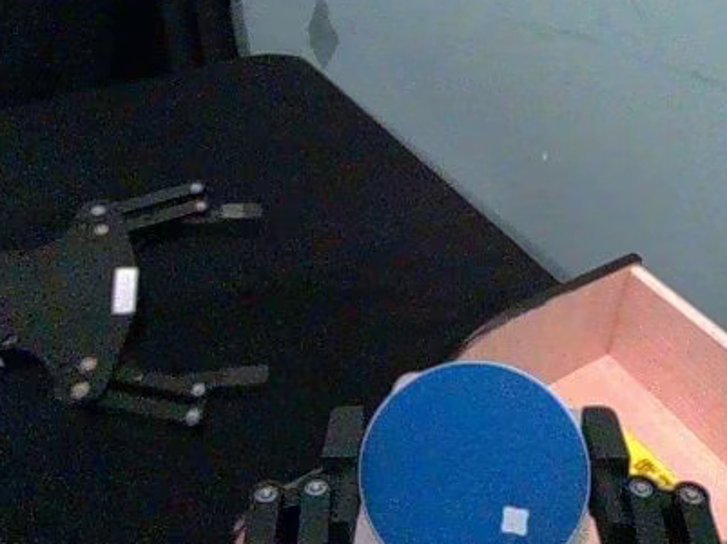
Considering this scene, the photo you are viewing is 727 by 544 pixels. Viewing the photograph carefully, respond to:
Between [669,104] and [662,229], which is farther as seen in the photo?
[662,229]

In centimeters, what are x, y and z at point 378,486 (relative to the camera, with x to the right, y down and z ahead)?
(0.3, 4.3, 14.8)

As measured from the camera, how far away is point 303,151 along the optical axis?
629 mm

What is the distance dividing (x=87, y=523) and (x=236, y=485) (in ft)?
0.234

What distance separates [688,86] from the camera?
34.1 cm

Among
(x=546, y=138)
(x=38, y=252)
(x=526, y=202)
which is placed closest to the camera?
(x=38, y=252)

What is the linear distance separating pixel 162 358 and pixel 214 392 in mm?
171

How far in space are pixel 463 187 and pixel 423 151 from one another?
0.060 m

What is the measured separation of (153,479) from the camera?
1.281 ft

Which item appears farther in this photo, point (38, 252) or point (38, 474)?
point (38, 474)

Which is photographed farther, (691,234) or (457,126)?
(457,126)

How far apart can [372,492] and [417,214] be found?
42.0 cm

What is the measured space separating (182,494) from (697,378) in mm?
257

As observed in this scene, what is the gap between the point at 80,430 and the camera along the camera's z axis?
41.5 centimetres

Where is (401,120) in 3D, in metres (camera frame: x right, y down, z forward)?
(0.035, -0.137, 0.636)

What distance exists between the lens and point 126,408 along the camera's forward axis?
0.926 ft

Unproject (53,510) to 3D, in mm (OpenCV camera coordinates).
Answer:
(-152, 117, 381)

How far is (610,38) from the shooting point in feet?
1.230

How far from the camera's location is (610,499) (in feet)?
0.459

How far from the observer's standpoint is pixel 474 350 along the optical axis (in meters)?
0.273

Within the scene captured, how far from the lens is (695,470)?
280 millimetres

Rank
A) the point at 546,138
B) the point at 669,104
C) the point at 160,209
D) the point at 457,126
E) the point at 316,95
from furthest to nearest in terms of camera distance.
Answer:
the point at 316,95
the point at 457,126
the point at 546,138
the point at 669,104
the point at 160,209
